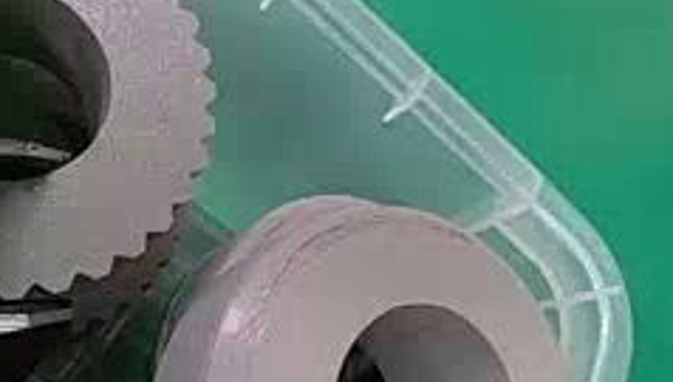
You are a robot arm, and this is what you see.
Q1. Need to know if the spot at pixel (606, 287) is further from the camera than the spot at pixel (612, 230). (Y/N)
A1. N

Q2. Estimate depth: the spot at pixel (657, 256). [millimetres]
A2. ~451 mm

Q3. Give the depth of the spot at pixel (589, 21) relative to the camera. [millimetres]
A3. ~510 mm

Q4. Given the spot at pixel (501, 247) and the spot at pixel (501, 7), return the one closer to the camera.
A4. the spot at pixel (501, 247)

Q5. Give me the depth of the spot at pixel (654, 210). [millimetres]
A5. ~468 mm

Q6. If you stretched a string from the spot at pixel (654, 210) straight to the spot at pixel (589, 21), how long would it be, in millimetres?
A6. ~162 mm

